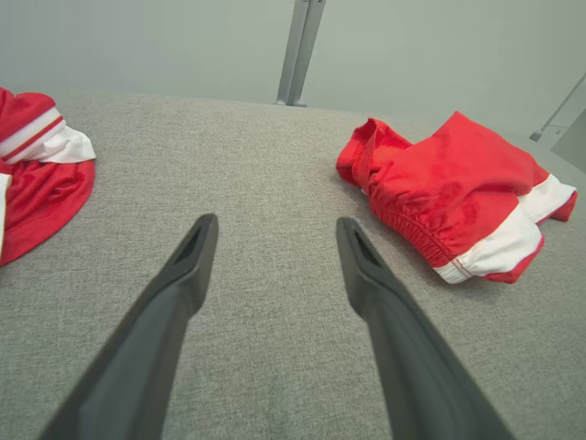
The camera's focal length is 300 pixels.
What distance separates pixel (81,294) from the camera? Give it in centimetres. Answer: 16.2
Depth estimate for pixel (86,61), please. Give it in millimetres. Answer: 543
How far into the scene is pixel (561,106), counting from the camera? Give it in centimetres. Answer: 104.1
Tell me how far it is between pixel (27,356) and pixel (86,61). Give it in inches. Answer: 24.8
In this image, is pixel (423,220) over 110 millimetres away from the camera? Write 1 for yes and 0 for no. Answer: 1
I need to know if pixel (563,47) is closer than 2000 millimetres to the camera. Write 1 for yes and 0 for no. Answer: 1
